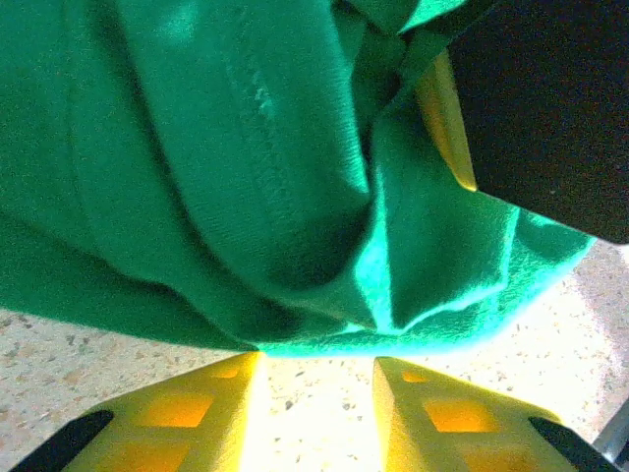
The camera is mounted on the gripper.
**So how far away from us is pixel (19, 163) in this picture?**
approx. 9.1 cm

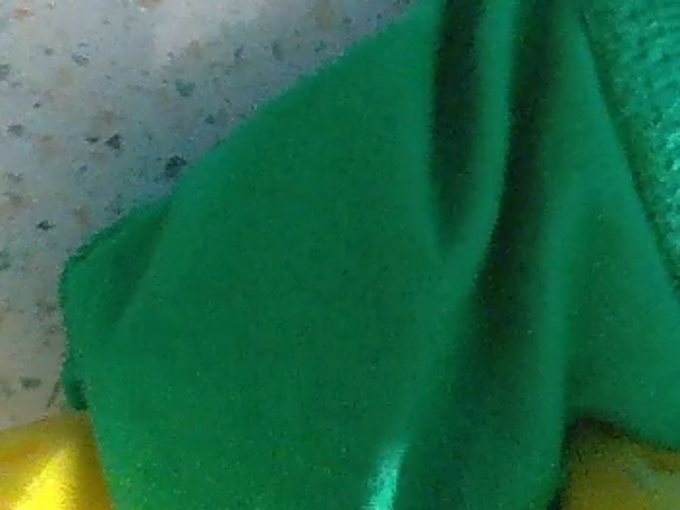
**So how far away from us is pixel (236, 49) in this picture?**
approx. 9.9 cm

